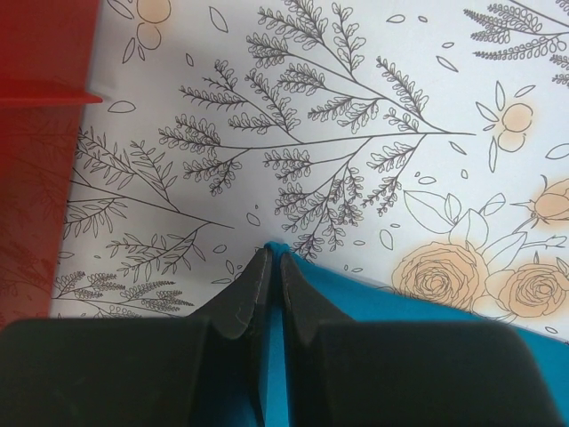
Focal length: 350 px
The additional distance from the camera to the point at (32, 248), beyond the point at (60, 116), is 32 millimeters.
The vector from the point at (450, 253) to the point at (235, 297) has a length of 99 millimeters.
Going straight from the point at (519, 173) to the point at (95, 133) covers 169 millimeters.
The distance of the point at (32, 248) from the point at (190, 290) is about 75 millimeters.
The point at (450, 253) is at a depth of 145 millimeters.
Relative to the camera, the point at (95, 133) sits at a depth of 142 millimeters.
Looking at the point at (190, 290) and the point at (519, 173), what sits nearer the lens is the point at (519, 173).
